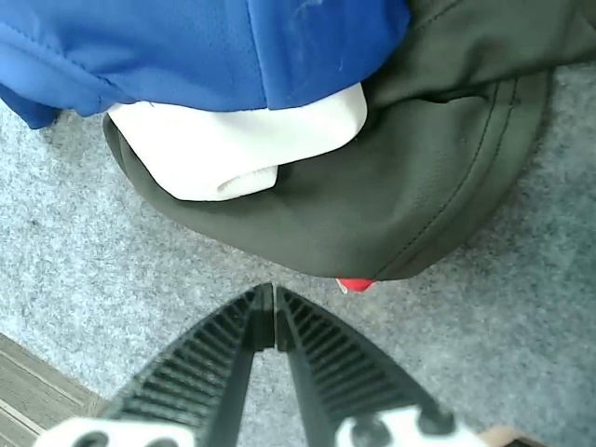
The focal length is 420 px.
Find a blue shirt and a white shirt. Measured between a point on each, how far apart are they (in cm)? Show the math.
Blue shirt: at (185, 46), depth ≈ 11.7 cm
White shirt: at (234, 141), depth ≈ 14.8 cm
Offset in the image plane ≈ 2.2 cm
Depth offset = 14.8 - 11.7 = 3.1 cm
Straight-line distance = √(offset in the image plane² + depth offset²) = √(2.2² + 3.1²) = 3.8 cm
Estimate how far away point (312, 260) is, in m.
0.158
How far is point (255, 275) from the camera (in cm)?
21.2
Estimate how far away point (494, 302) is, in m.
0.176
